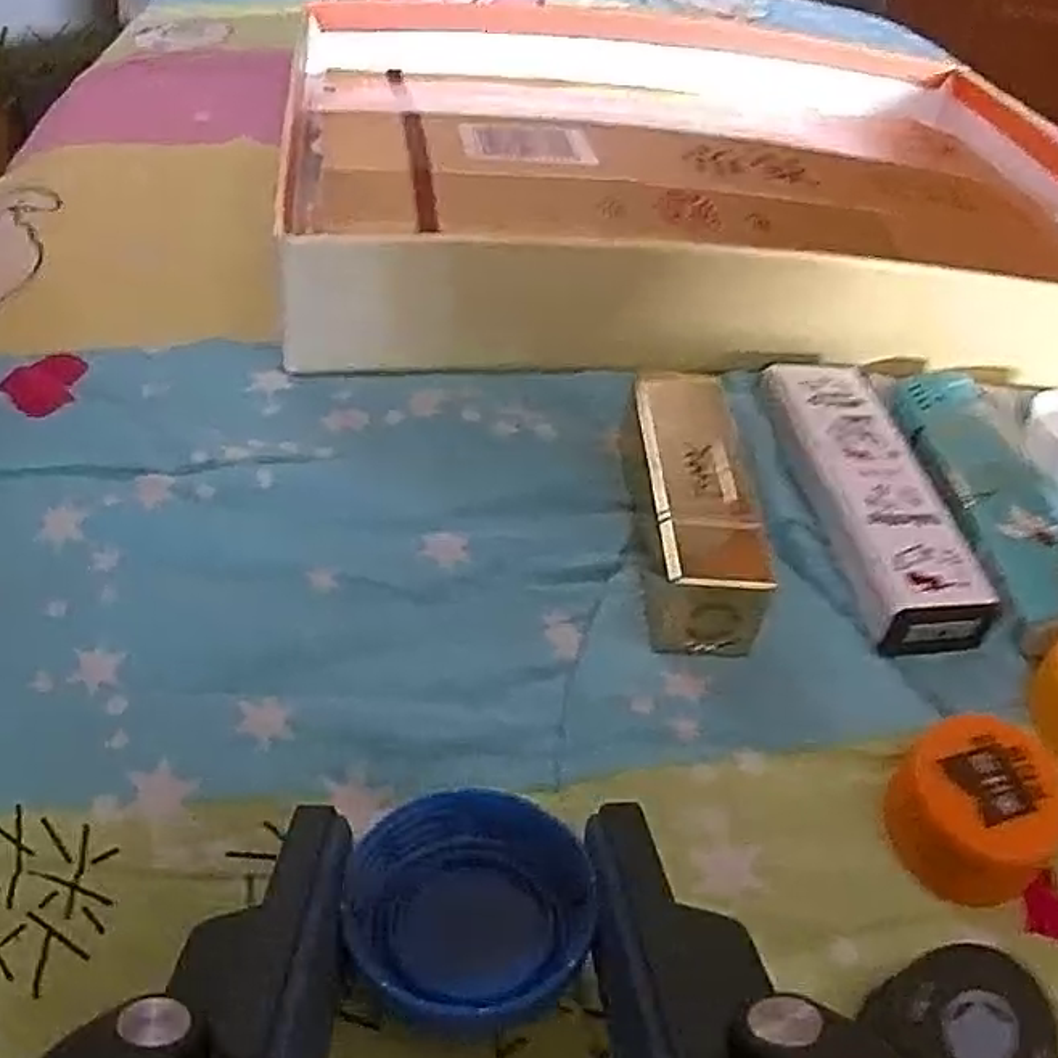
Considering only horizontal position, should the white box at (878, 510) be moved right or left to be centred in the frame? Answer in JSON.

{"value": "left"}

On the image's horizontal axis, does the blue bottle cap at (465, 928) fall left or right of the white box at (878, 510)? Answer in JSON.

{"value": "left"}

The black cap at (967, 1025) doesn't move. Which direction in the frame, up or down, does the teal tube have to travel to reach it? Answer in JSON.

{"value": "down"}

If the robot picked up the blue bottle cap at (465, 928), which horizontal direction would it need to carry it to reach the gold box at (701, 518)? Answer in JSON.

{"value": "right"}

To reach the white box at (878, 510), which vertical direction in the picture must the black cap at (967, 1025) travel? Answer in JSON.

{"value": "up"}

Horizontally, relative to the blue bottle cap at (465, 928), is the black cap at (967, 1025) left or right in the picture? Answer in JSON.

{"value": "right"}

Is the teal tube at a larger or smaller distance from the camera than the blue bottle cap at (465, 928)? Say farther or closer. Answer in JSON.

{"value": "farther"}

